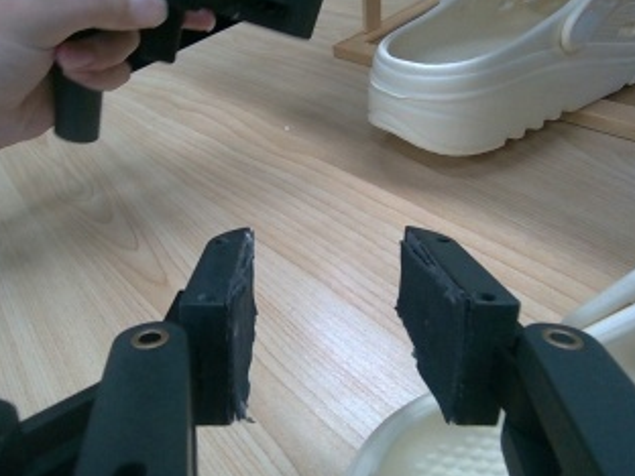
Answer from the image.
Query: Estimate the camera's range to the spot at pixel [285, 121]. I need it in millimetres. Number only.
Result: 342
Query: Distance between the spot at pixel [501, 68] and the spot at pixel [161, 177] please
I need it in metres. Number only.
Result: 0.226
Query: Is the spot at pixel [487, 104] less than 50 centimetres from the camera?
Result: yes
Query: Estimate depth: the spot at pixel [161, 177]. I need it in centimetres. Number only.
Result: 31.1
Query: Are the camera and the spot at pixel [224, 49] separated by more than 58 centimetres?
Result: no
